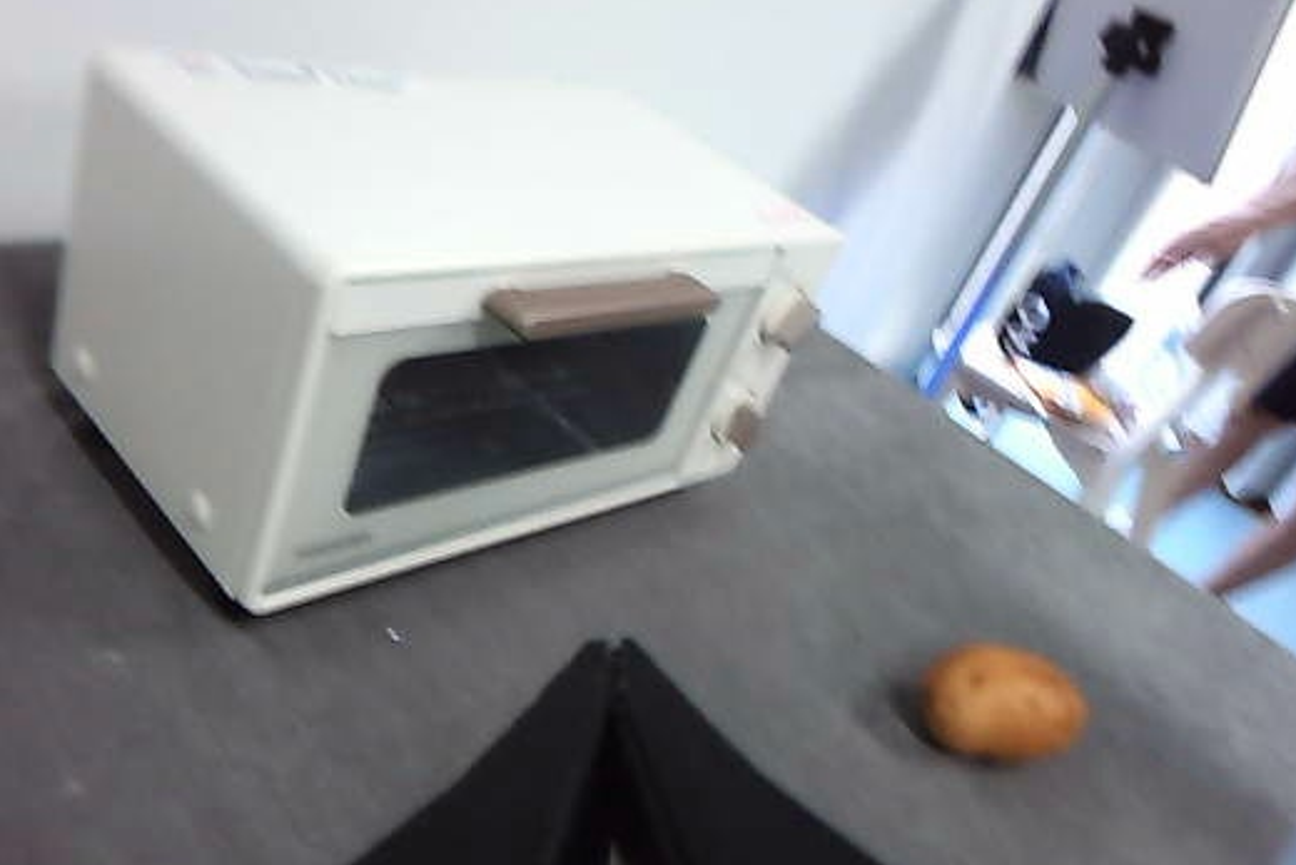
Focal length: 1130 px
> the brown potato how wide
About 6.1 cm across.
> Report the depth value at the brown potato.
60.7 cm or so.
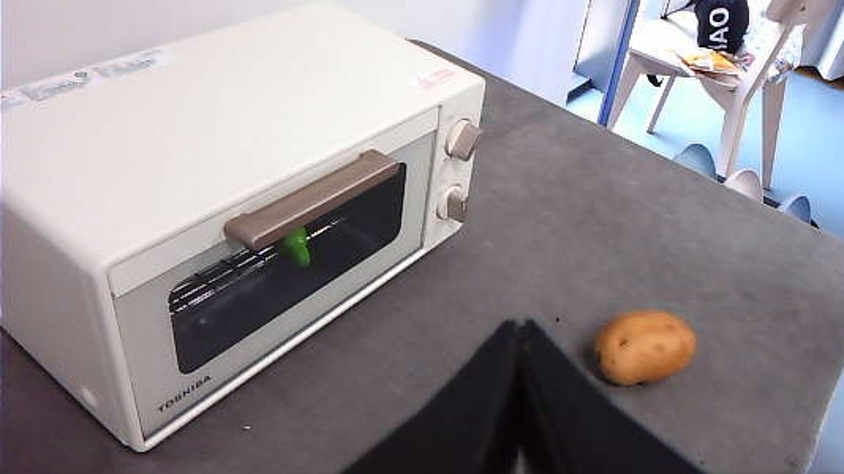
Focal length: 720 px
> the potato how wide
About 6.0 cm across.
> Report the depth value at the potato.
62.3 cm or so.
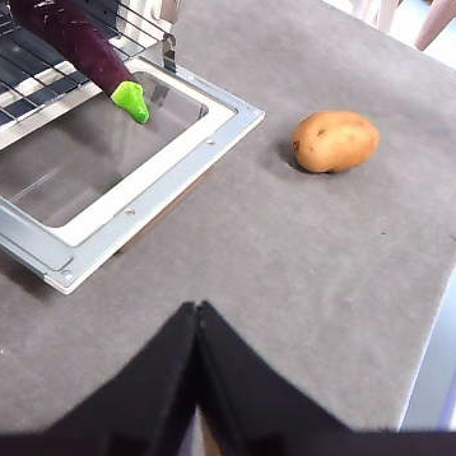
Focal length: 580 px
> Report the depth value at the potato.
56.5 cm or so.
